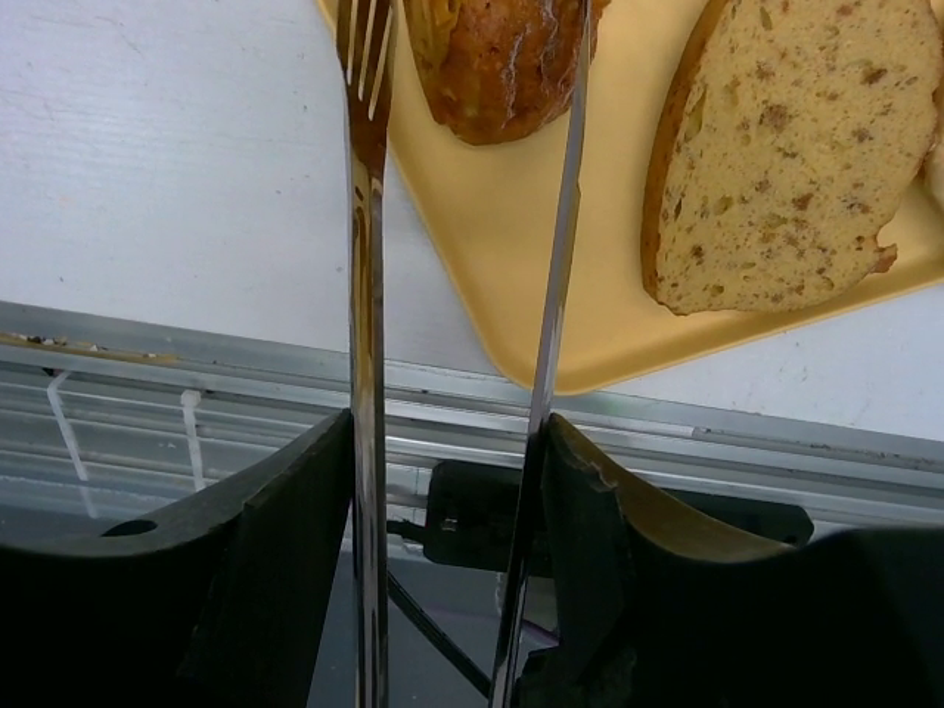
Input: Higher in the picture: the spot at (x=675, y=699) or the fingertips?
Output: the fingertips
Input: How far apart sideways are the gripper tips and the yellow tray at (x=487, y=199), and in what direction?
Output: right by 1.1cm
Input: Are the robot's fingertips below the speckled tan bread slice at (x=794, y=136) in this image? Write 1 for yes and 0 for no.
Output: 1
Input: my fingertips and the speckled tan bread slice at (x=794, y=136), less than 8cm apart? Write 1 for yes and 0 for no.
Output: 0
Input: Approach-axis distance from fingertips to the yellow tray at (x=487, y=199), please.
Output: 10.5cm
